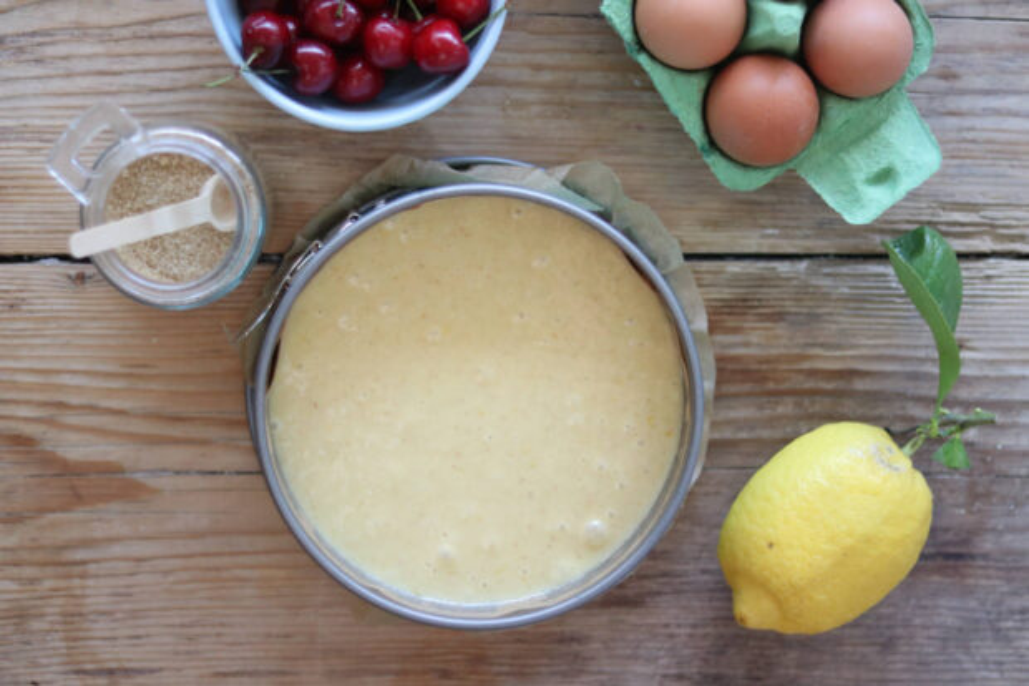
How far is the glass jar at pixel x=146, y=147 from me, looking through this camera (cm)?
About 58.1 cm

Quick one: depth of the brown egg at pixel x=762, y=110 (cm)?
About 56.8 cm

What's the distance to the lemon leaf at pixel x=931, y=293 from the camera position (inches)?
About 24.2 in

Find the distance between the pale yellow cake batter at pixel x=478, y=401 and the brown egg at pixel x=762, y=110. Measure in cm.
About 16.0 cm

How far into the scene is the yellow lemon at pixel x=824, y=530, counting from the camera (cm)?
About 58.4 cm

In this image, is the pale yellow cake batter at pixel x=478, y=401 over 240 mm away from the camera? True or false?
True

